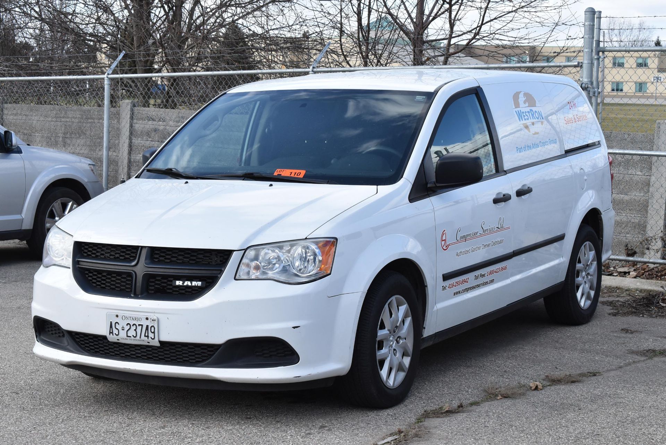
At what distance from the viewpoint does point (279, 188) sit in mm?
4676

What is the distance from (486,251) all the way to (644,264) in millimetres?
4422

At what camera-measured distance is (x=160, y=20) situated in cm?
1549

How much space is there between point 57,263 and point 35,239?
16.8ft

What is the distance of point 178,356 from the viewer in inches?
161

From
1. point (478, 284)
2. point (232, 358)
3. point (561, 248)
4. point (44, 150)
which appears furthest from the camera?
point (44, 150)

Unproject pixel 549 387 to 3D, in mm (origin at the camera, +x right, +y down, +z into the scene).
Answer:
(1261, 961, 4875)

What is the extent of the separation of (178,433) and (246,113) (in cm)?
242

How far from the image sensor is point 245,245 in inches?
158

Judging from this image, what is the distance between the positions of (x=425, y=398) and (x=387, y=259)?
2.98ft

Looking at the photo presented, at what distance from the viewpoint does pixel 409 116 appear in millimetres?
5051

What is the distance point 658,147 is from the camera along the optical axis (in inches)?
340

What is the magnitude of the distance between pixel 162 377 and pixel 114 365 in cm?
26

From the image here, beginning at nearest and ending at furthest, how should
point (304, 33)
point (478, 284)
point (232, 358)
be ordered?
point (232, 358)
point (478, 284)
point (304, 33)

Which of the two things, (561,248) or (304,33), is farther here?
(304,33)

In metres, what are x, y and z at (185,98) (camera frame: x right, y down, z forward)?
(-2.40, -2.01, 13.57)

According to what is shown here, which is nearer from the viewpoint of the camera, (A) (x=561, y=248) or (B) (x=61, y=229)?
(B) (x=61, y=229)

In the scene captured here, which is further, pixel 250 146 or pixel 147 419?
pixel 250 146

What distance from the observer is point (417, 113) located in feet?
16.5

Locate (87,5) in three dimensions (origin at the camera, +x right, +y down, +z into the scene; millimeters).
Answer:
(-4549, -4037, 15547)

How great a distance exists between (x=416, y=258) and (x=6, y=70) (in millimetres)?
14997

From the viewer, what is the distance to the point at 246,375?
13.1 feet

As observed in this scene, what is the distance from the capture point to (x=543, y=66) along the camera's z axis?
8.68m
